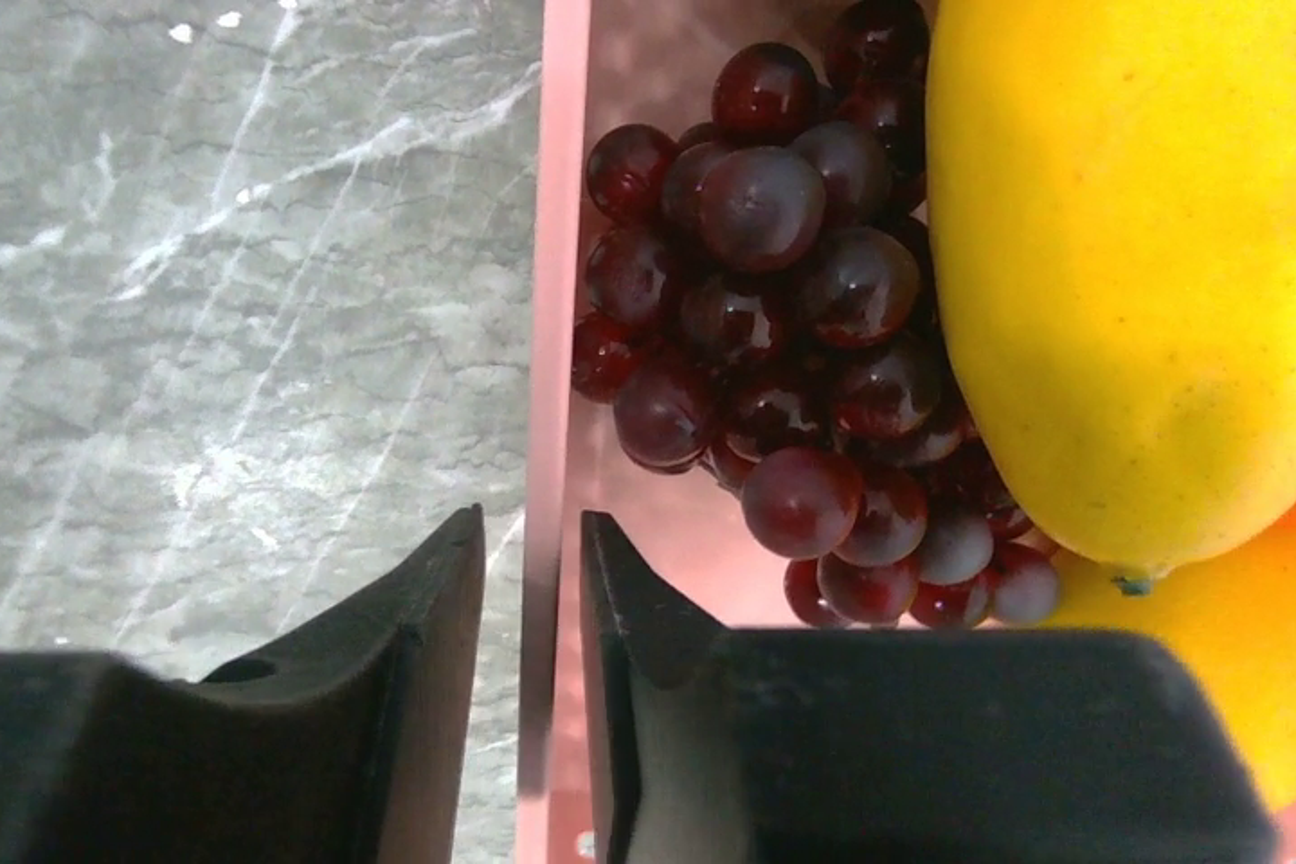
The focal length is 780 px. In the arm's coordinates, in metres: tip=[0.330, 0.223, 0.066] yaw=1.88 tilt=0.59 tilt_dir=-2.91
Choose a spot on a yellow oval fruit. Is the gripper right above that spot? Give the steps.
Yellow oval fruit: pixel (1118, 108)
Where the gripper would land: (532, 526)
Offset right in the picture ~ 0.079 m
Offset up in the picture ~ 0.071 m
Picture right, in the arm's axes = (cos(yaw), sin(yaw)) = (cos(1.88), sin(1.88)) = (-0.304, 0.953)
Picture up, in the arm's axes = (-sin(yaw), cos(yaw)) = (-0.953, -0.304)
Move = offset right * picture right + offset up * picture up = 0.079 * (-0.304, 0.953) + 0.071 * (-0.953, -0.304) = (-0.092, 0.054) m
New position = tip + move = (0.330, 0.223) + (-0.092, 0.054) = (0.238, 0.277) m
Length of the move = sqrt((-0.092)**2 + 0.054**2) = 0.107 m
Lined up (within 0.02 m)? 0.107 >= 0.02, so no
